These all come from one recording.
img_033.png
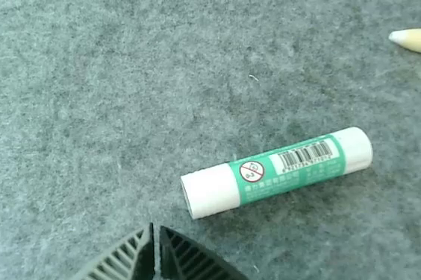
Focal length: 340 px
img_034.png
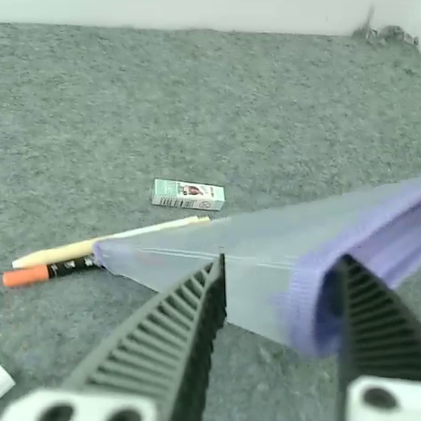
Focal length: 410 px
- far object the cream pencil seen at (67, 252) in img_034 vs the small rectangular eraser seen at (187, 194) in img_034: small rectangular eraser
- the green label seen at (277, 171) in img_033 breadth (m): 0.018
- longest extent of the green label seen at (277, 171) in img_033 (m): 0.046
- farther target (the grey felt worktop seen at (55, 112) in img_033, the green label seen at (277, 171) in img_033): grey felt worktop
